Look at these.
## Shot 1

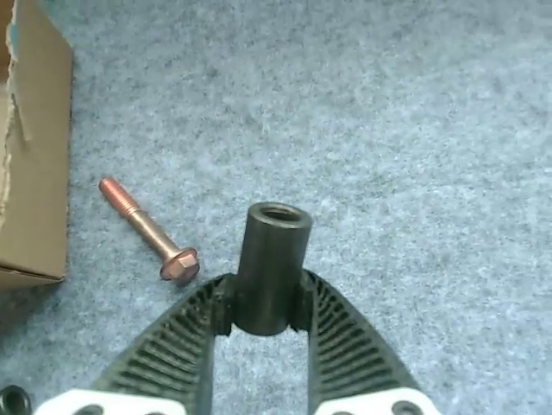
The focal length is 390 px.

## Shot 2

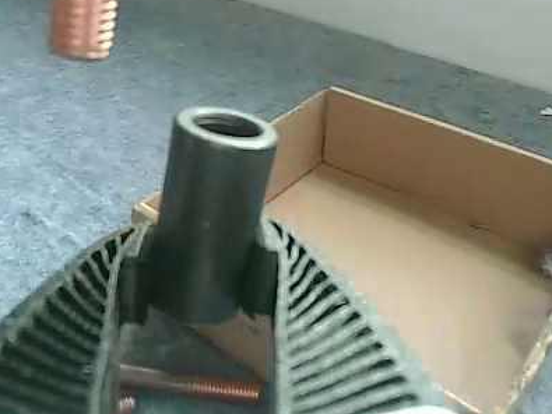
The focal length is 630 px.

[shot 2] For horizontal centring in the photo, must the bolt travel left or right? Right.
